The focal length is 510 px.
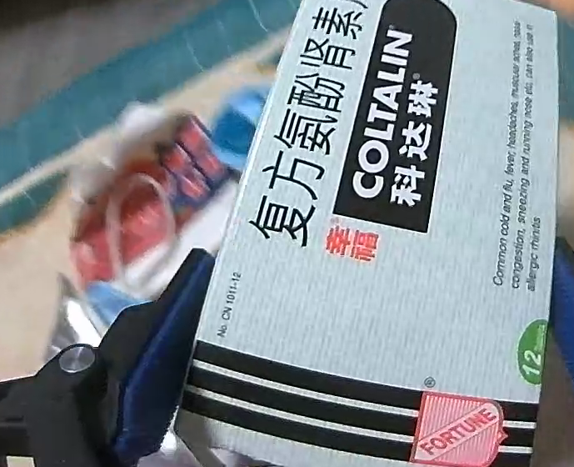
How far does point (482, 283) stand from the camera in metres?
0.098

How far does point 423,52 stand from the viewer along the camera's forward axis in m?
0.115

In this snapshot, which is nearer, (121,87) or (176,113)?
(176,113)

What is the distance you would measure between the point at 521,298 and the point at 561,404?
0.092m

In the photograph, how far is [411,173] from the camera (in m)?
0.106

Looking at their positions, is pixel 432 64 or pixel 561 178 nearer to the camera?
pixel 432 64

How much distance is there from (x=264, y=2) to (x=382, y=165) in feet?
0.567

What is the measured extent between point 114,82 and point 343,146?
19.0 cm

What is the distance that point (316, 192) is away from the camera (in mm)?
106

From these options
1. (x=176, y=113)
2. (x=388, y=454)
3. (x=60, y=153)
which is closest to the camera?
(x=388, y=454)

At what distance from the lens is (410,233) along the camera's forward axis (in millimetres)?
102

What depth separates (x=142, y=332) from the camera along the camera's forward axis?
0.299 ft

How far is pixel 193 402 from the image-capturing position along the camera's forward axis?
0.096 metres

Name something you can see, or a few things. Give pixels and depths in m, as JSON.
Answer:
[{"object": "red packet", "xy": [147, 203], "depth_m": 0.214}, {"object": "pale green Coltalin medicine box", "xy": [388, 221], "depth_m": 0.103}]

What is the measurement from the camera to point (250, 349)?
0.098 metres

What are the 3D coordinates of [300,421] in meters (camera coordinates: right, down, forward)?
(0.001, 0.036, 0.093)

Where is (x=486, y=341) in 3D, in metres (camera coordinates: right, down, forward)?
(0.038, 0.023, 0.095)

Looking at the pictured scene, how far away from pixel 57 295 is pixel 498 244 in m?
0.209
